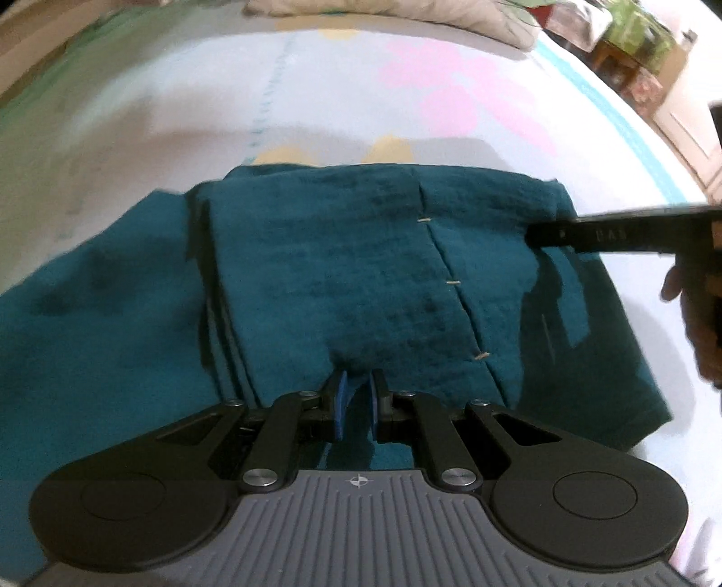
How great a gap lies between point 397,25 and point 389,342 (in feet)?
1.722

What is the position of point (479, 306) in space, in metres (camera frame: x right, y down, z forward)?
(0.057, 0.005, 0.154)

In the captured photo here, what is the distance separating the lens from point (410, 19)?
0.444 metres

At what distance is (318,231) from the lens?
0.517 feet

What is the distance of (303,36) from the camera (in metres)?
0.345

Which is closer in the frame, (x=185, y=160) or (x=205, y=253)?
(x=205, y=253)

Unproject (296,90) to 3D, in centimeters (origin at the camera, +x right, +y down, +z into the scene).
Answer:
(-5.7, -18.4, 26.0)

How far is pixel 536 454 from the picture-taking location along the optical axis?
60mm

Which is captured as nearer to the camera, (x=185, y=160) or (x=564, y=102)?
(x=185, y=160)

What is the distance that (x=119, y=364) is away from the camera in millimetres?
126

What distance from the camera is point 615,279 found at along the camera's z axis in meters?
0.196

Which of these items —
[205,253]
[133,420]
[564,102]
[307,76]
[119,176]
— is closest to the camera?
[133,420]

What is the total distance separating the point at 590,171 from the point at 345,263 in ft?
0.916

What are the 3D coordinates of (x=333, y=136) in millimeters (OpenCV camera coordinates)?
(-20, -117, 227)

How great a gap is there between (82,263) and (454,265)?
0.646ft

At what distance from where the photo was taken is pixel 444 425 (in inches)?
3.08

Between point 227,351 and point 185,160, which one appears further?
point 185,160

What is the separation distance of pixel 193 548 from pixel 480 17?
2.299 feet

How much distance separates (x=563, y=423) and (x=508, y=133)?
0.820 ft

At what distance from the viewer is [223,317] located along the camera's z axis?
14.0 centimetres

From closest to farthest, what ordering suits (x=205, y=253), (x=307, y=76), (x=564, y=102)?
(x=205, y=253) → (x=307, y=76) → (x=564, y=102)

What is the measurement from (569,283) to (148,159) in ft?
0.981

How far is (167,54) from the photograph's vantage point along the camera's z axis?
314mm
